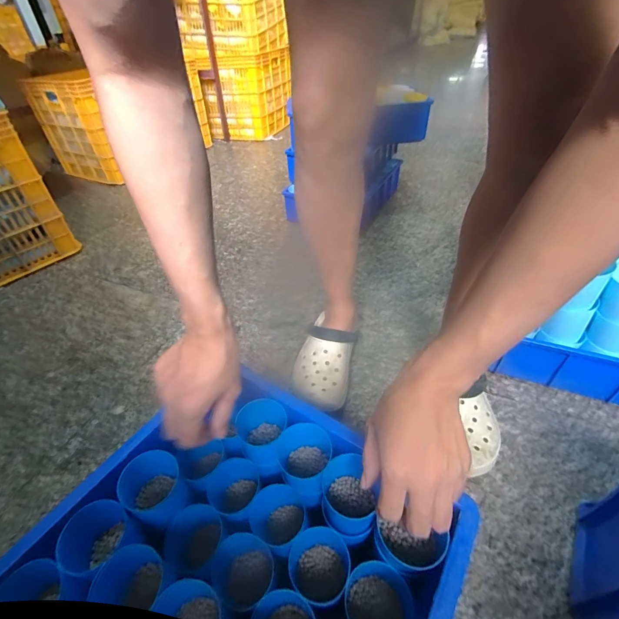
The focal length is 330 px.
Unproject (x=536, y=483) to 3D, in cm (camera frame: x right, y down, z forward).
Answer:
(32.4, 24.8, 49.2)

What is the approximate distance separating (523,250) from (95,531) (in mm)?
494

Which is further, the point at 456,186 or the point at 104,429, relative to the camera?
the point at 456,186

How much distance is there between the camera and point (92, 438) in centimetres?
55.6

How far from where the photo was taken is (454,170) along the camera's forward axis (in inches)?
52.50

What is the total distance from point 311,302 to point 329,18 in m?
0.574

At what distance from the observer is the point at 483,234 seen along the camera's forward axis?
1.224 feet

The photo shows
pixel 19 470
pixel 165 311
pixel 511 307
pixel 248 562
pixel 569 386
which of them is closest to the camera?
pixel 511 307

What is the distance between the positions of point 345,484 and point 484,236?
0.320 m

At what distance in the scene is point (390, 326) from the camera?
726 millimetres

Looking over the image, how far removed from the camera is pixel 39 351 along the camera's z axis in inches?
27.75

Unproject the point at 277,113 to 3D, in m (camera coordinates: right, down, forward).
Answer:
(-0.180, -1.086, 1.800)

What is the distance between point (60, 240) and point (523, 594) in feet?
4.149

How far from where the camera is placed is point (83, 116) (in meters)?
1.201

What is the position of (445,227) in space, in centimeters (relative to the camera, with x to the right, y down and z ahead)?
(41.0, -24.7, 101.6)

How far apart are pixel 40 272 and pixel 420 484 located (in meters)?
1.121

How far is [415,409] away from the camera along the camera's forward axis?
278 millimetres

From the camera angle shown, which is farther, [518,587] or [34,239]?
[34,239]

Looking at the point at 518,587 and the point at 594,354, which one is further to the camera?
the point at 594,354

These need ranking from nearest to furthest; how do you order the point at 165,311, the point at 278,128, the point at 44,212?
the point at 165,311 → the point at 44,212 → the point at 278,128

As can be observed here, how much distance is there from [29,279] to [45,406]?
501 millimetres

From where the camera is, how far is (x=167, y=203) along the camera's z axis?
0.265 meters

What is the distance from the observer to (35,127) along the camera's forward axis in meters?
1.483
